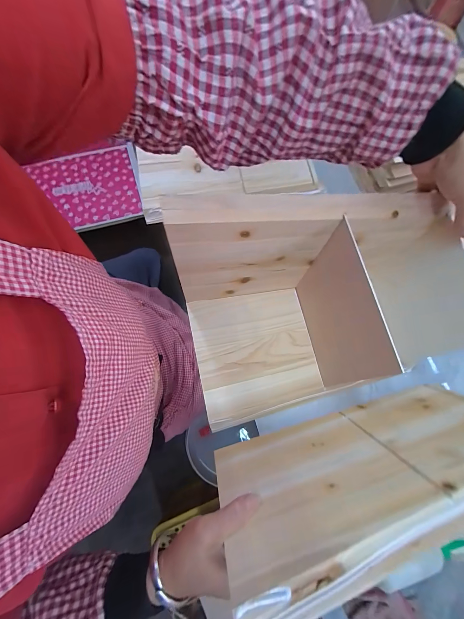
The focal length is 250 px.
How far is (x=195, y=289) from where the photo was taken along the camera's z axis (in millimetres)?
417

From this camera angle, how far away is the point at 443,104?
0.764ft

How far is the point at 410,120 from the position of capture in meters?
0.22

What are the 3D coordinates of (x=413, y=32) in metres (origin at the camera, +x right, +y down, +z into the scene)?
(0.137, -0.202, 0.210)

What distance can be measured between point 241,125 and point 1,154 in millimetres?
159

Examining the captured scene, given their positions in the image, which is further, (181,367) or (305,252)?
(181,367)

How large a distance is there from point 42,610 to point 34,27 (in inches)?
16.98

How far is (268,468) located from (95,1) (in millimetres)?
392

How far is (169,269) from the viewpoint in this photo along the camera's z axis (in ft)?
4.39

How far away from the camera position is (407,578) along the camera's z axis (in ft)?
0.94

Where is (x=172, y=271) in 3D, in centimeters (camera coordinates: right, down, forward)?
(-28.9, -17.1, 134.7)

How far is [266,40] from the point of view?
19.4 centimetres

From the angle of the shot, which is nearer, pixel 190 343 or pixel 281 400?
pixel 281 400

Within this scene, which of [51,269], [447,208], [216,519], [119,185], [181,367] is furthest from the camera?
[119,185]

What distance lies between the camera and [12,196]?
17.0cm

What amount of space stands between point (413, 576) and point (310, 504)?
248mm

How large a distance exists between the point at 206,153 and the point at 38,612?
0.44 metres

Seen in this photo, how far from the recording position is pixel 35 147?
18.8 centimetres

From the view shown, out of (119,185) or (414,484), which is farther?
(119,185)

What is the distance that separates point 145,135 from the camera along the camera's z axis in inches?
8.35

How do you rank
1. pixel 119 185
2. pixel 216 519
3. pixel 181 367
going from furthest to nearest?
pixel 119 185 → pixel 181 367 → pixel 216 519

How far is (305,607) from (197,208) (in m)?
0.34

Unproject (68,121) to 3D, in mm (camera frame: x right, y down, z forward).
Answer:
(-99, -112, 180)
